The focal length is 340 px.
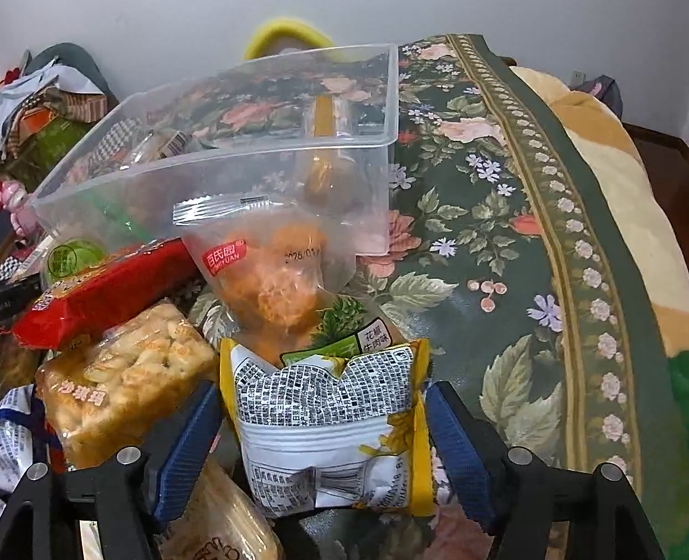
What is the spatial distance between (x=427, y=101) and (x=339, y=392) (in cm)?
30.9

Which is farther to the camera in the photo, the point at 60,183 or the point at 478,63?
the point at 478,63

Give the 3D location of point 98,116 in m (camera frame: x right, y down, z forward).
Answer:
(-1.092, -0.774, 1.127)

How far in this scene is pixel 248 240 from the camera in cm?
12.6

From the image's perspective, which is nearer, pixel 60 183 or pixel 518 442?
pixel 518 442

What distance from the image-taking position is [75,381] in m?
0.10

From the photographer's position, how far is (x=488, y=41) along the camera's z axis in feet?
3.44

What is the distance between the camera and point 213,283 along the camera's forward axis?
0.415ft

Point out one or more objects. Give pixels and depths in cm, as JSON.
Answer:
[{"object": "red pack", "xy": [106, 295], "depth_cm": 11.8}, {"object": "bin", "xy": [231, 157], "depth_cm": 13.0}, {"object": "rice cracker block", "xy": [127, 373], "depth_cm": 10.4}, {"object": "biscuit pack", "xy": [216, 551], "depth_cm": 6.8}]

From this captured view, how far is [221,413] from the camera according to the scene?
0.10 m

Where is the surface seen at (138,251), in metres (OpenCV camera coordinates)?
(-0.108, -0.017, 0.157)

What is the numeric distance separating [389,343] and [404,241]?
76mm

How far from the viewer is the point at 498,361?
0.12 metres

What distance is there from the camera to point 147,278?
0.451 ft

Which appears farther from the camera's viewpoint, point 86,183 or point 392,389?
point 86,183

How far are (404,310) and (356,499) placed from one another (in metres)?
0.08

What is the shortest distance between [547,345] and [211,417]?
131 millimetres

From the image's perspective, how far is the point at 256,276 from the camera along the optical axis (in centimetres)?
11.7
